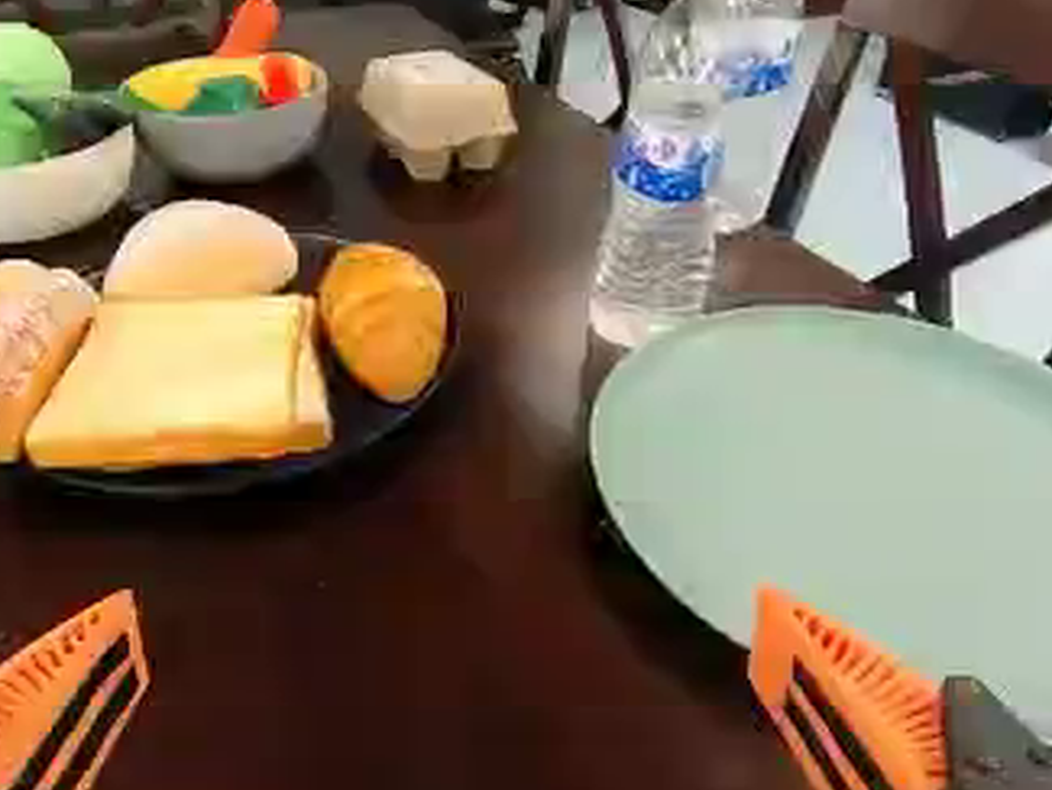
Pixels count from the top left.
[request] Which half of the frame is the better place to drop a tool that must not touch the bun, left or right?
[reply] right
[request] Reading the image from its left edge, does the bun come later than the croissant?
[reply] no
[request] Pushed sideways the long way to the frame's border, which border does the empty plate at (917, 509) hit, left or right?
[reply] left
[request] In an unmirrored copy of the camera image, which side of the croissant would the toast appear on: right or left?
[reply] left
